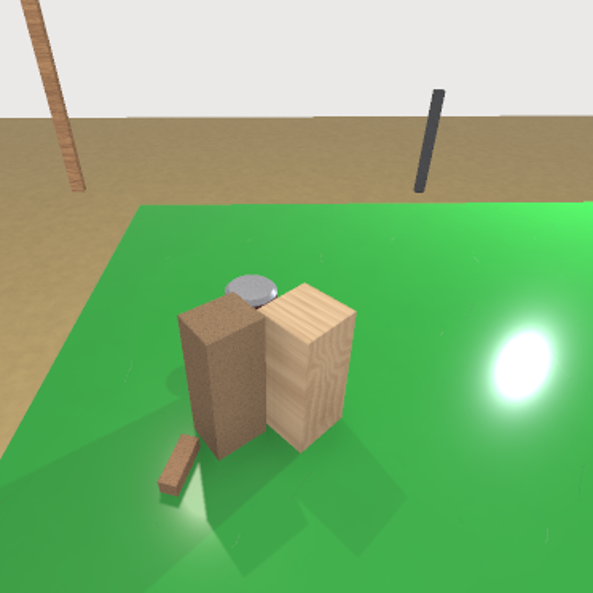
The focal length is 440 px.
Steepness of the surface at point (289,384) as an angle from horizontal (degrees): 90
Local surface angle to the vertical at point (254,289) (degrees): 90
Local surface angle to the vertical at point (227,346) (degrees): 1
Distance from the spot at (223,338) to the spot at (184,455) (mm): 141
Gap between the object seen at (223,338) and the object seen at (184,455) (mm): 7
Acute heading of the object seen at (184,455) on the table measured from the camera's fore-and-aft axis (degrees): 10
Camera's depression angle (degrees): 36
